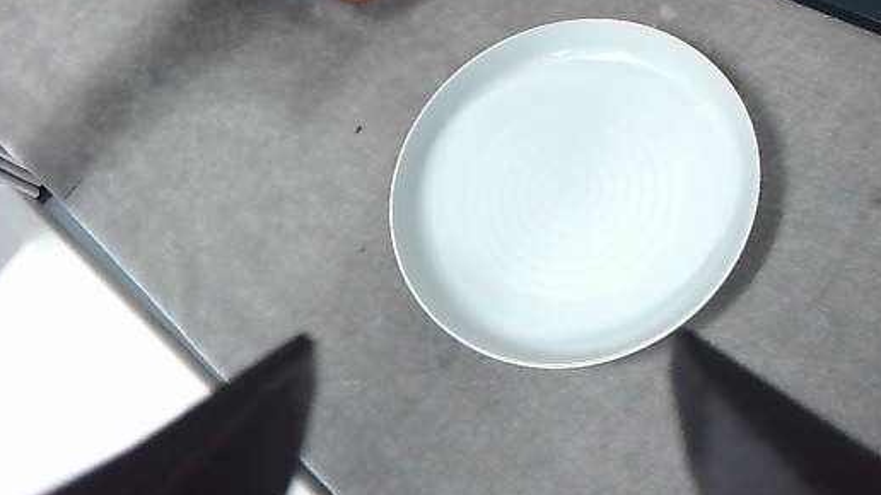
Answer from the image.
> Determine the physical width of the plate.
0.184 m
